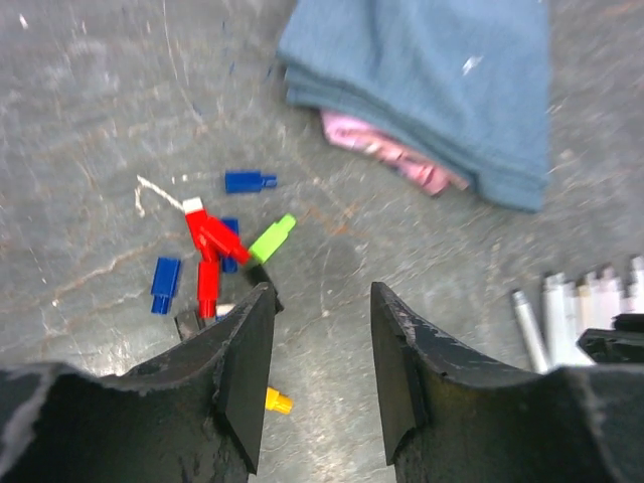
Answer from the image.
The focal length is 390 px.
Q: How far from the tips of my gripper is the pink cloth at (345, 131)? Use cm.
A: I estimate 16.4 cm.
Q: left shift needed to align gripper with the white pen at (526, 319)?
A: no
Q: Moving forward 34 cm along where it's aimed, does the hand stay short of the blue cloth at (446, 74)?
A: no
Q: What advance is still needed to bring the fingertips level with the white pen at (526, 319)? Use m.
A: Approx. 0.068 m.
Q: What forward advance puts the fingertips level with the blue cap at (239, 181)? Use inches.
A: It's 4.4 in.
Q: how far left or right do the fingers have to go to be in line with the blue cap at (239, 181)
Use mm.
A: About 54 mm to the left, I think.
